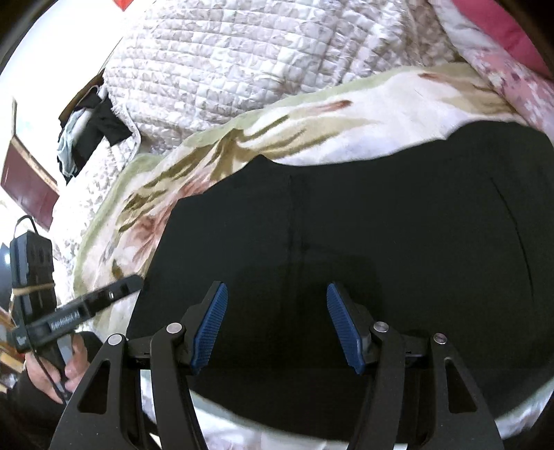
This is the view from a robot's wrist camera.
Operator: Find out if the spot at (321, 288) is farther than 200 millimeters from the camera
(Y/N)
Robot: N.
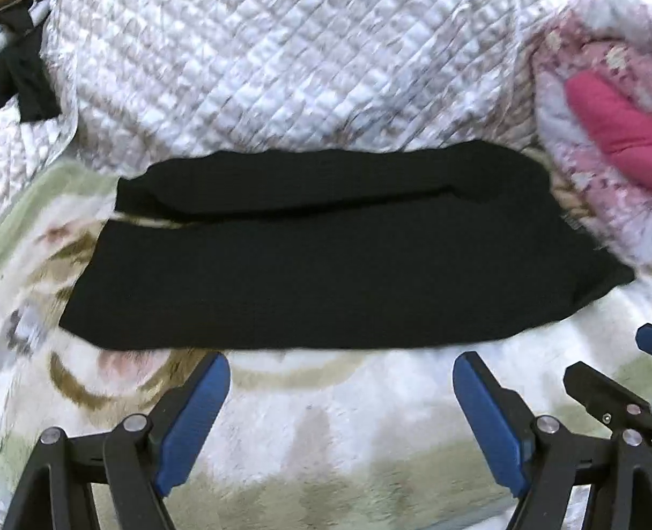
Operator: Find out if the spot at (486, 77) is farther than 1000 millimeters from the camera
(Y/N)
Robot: N.
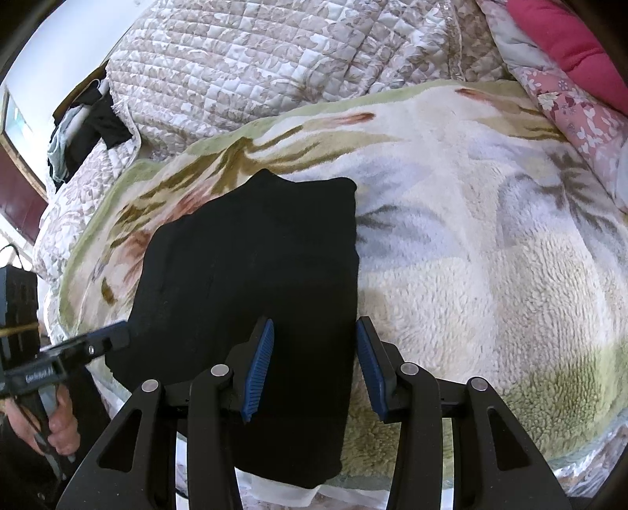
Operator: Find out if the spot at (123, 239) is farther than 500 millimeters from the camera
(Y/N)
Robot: N.
